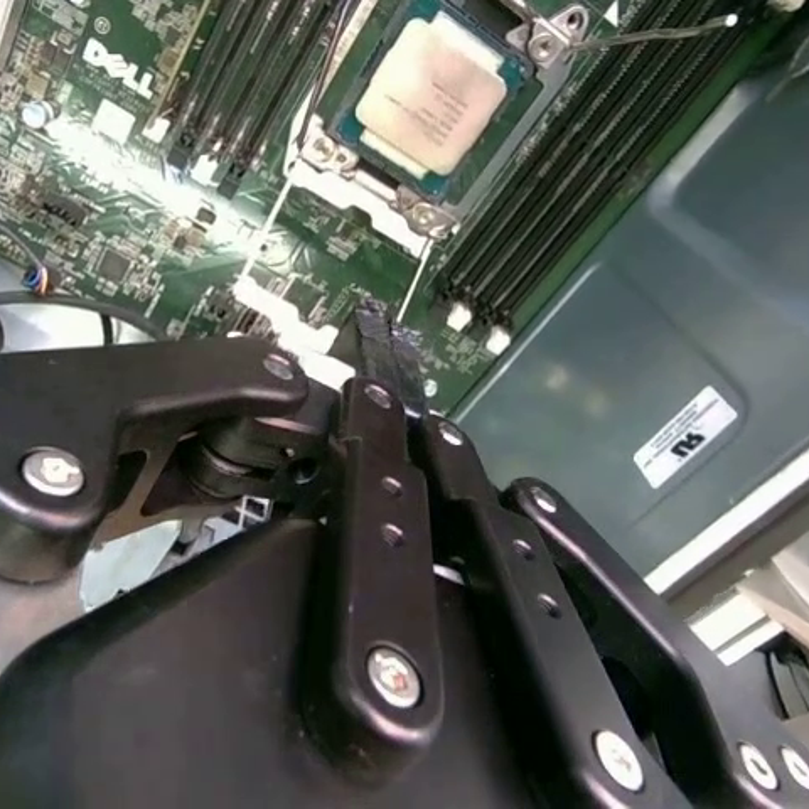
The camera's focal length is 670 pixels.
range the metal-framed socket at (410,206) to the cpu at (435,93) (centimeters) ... 4
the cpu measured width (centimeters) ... 4
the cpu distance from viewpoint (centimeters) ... 23
